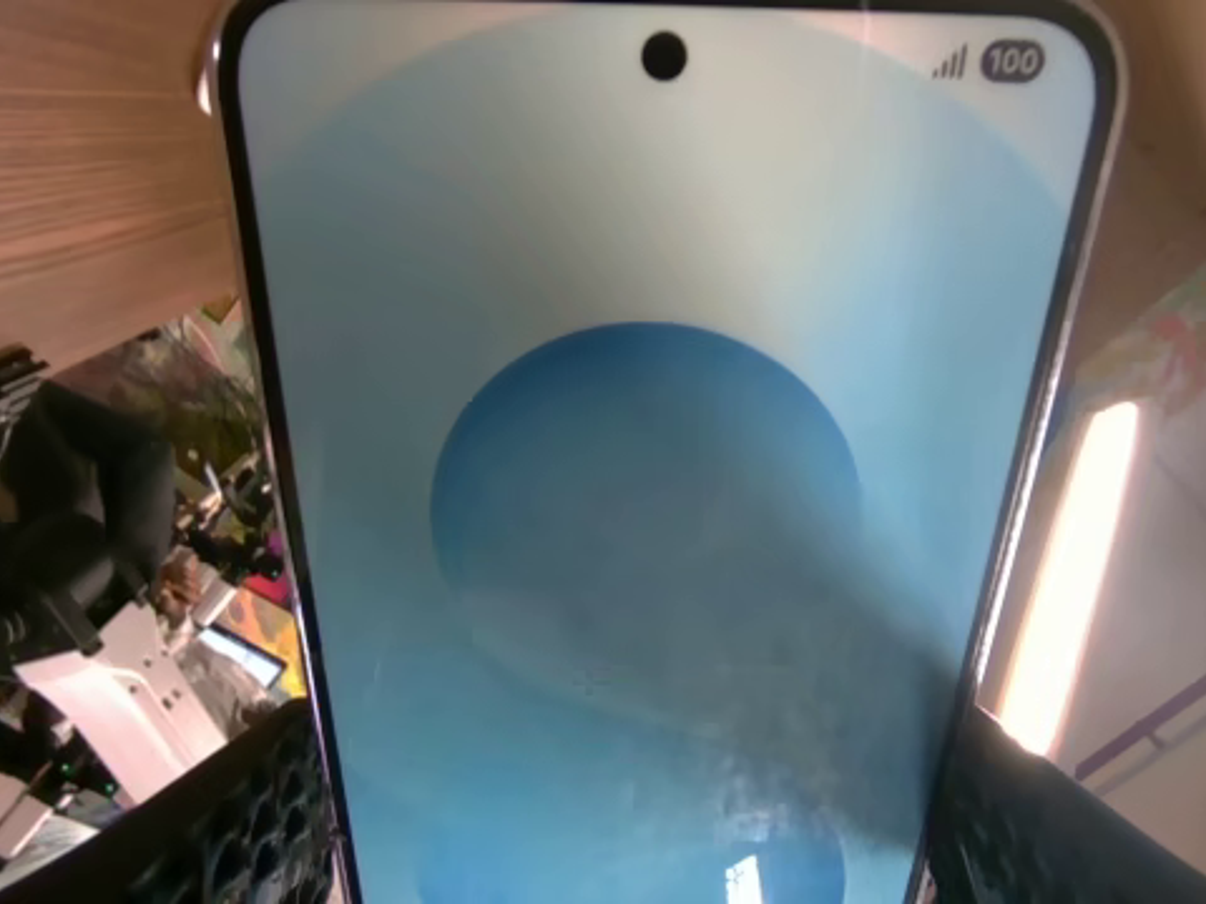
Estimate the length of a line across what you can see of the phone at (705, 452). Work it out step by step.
True span: about 6.9 cm
Opposite edges: (275, 452), (1033, 452)
Apparent span = 1033 - 275 = 758 px
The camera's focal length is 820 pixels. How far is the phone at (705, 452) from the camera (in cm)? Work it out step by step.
Distance = focal length * true span / apparent span = 820 * 6.9 / 758 = 7.5 cm
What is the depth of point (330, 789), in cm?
8.9
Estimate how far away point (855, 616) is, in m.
0.08
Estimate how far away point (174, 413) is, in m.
2.28
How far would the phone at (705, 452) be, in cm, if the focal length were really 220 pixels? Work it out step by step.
Distance = focal length * true span / apparent span = 220 * 6.9 / 758 = 2.0 cm
